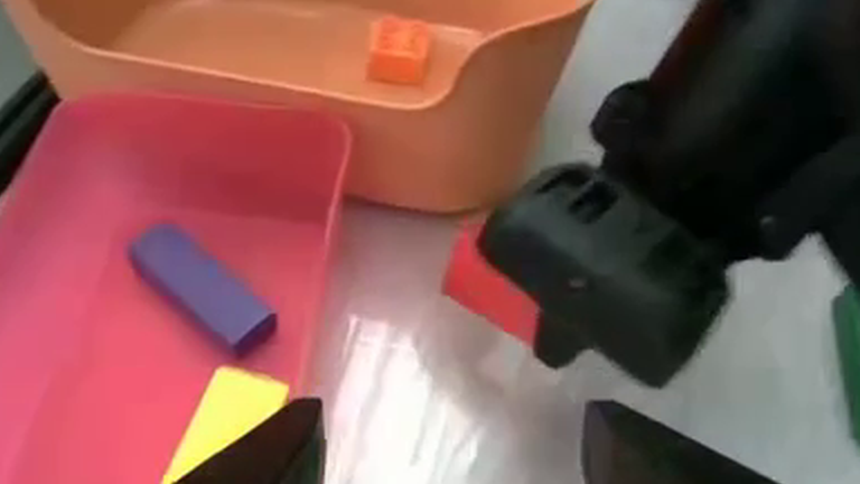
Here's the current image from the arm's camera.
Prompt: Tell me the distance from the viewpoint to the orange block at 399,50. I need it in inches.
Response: 16.0 in

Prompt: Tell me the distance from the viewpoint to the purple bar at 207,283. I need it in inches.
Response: 12.3 in

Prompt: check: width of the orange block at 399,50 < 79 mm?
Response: Yep

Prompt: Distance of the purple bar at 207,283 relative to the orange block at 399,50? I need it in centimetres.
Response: 18.6 cm

